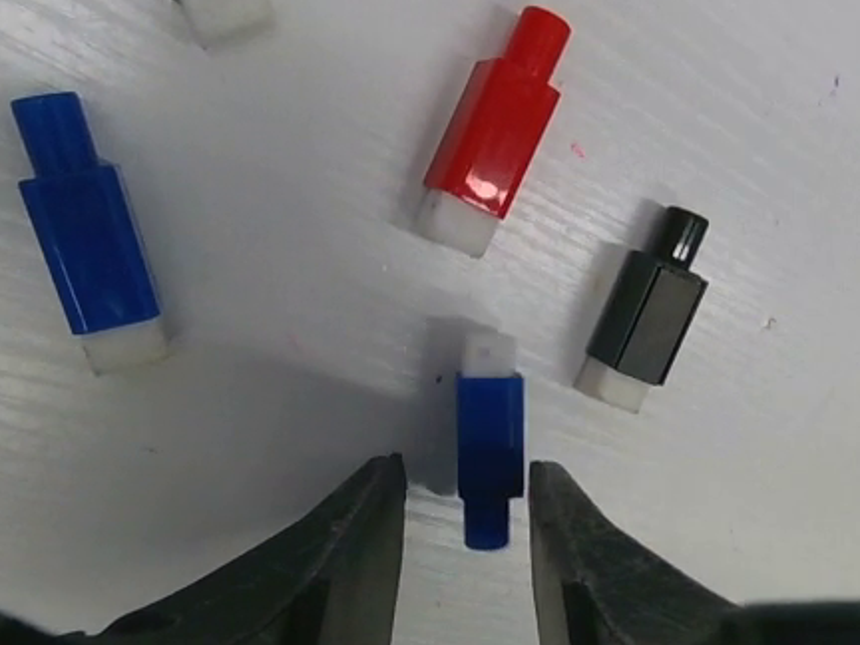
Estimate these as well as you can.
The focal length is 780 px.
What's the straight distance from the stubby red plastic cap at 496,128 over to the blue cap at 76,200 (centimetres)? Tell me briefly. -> 6.4 cm or so.
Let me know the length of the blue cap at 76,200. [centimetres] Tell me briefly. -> Roughly 3.3 cm.
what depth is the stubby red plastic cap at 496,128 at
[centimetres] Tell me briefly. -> About 12.8 cm from the camera.
